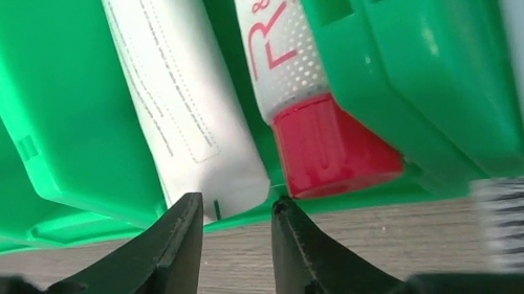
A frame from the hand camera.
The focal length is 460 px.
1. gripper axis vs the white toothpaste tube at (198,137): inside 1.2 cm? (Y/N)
N
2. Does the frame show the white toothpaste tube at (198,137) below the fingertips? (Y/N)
N
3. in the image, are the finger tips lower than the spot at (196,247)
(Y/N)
N
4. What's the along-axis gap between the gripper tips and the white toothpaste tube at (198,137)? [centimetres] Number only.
1.2
